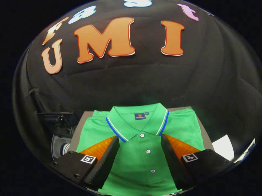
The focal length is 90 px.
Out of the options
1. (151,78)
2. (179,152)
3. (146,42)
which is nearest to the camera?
(179,152)

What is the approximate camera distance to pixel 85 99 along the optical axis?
62.9 cm

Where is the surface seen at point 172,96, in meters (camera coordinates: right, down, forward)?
(0.302, -0.014, 0.583)

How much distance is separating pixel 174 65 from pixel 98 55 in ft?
1.447

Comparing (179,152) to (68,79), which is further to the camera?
(68,79)

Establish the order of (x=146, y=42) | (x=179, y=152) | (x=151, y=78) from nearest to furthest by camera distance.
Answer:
(x=179, y=152)
(x=146, y=42)
(x=151, y=78)

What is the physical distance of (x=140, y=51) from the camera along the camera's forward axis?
402mm

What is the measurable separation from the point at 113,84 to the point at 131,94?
0.145m

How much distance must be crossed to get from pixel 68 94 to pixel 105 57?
0.474 m

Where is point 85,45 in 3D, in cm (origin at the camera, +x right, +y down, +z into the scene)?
(-26.5, -33.6, 35.7)

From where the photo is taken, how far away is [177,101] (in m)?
0.607

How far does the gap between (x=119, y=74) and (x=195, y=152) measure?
52.5 centimetres

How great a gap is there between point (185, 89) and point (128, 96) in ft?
1.384

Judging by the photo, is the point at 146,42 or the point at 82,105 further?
the point at 82,105

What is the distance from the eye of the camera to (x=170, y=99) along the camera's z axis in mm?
598

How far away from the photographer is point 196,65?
41.9 cm

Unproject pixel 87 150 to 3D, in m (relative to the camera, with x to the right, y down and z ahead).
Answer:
(-0.058, 0.075, 0.081)

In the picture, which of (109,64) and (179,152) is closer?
(179,152)

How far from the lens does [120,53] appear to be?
40.7cm

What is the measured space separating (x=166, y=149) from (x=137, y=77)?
0.478m

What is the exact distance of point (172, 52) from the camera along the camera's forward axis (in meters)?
0.378

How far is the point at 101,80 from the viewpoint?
1.752ft

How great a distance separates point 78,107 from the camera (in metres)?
0.688
